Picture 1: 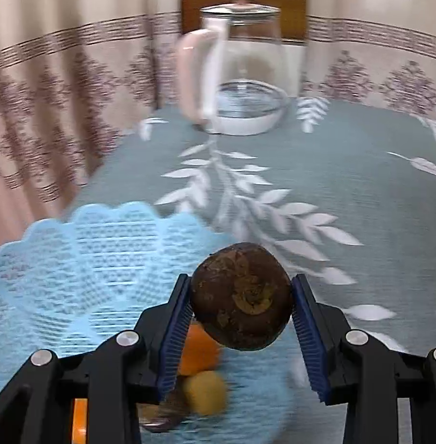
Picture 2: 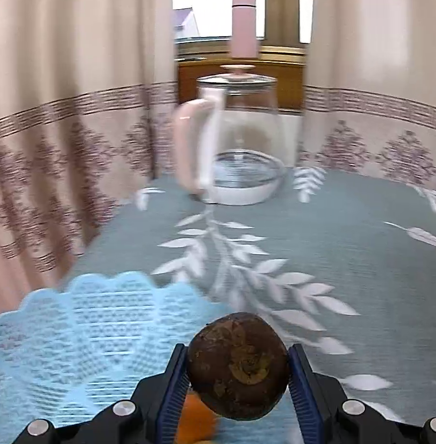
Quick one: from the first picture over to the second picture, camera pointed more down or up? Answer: up
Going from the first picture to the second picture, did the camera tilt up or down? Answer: up
